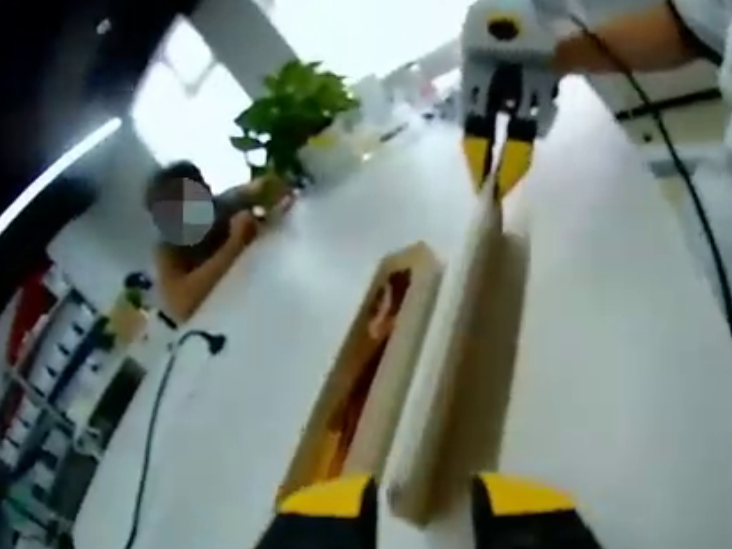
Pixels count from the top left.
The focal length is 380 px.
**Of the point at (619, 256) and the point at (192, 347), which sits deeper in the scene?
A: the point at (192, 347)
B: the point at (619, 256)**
A

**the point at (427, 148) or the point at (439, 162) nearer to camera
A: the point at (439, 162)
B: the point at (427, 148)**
A

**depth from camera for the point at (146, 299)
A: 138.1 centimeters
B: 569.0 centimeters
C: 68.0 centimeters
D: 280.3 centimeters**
D

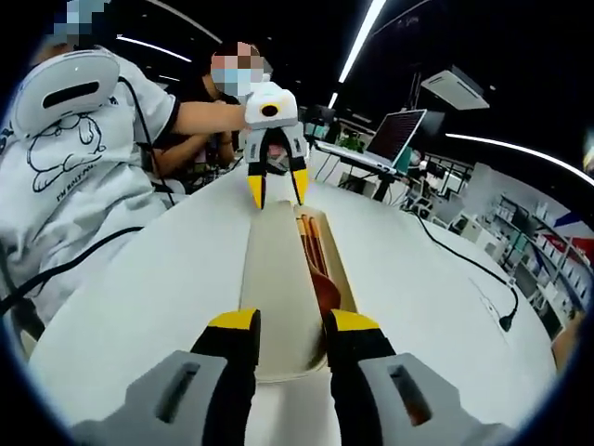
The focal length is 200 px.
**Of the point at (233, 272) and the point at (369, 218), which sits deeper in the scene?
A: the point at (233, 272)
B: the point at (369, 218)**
B

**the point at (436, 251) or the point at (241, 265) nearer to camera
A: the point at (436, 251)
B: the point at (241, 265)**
B

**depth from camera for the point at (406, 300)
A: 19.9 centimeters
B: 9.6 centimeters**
A

